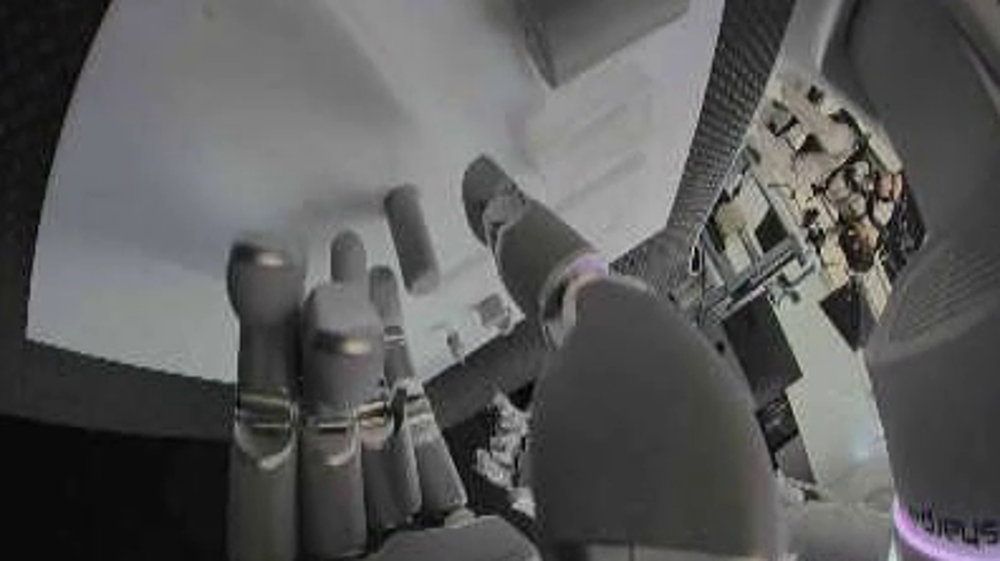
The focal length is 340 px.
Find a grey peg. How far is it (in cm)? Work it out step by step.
Position in the image: (412, 228)
Opposite edges: (397, 187), (426, 291)
Size in pixels = sqrt((426 - 397)**2 + (291 - 187)**2) = 108 px
Physical size ~ 4.8 cm
Distance = focal length * physical size / size in pixels = 340 * 4.8 / 108 = 15.1 cm
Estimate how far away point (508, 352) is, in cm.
48.6
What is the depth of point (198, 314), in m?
0.161
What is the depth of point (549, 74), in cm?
10.6
